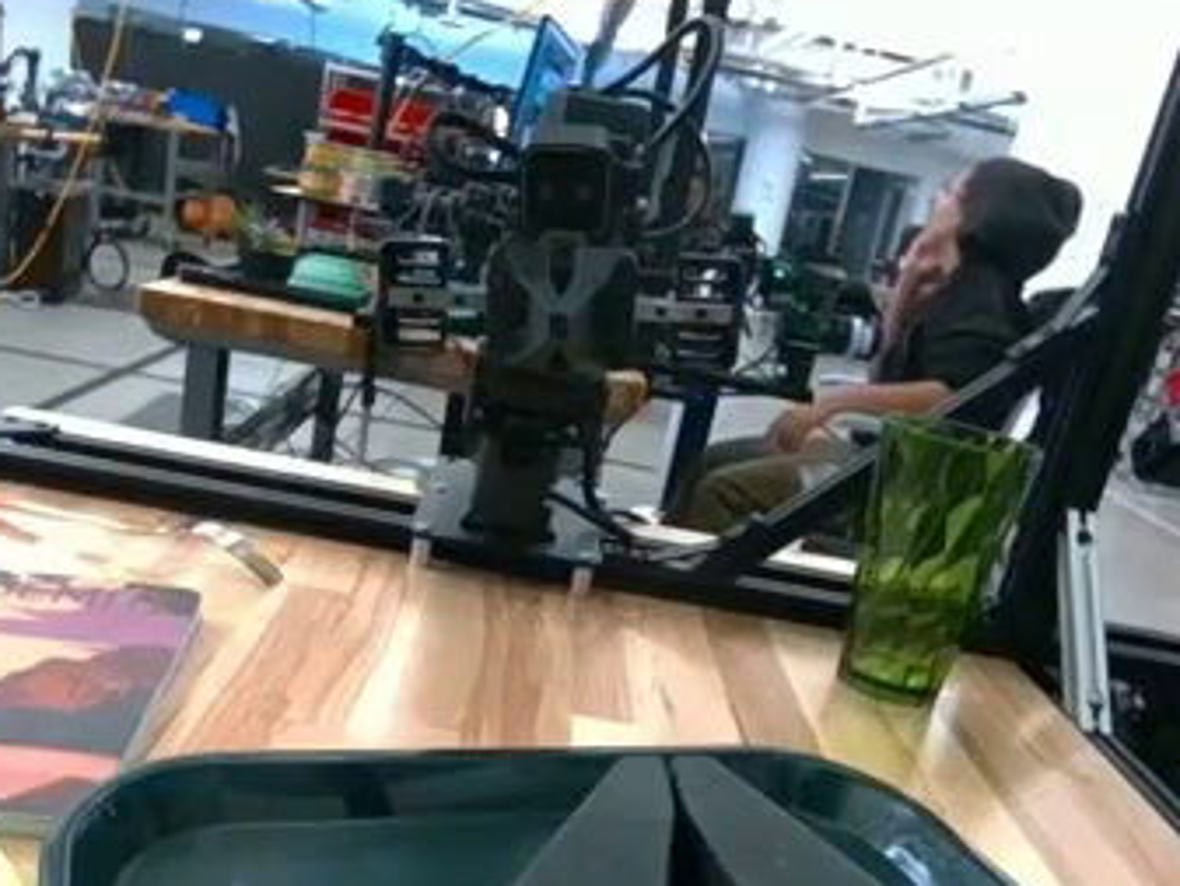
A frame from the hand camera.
Q: Judging by the image, how wide do you think the translucent green cup is in inches? Reply in plain English.
A: A grasp on the translucent green cup requires a jaw opening of about 3in.
Q: distance camera the translucent green cup
Report lengths in inches. Reply in plain English.
A: From where the picture was taken, the translucent green cup is about 26in away.
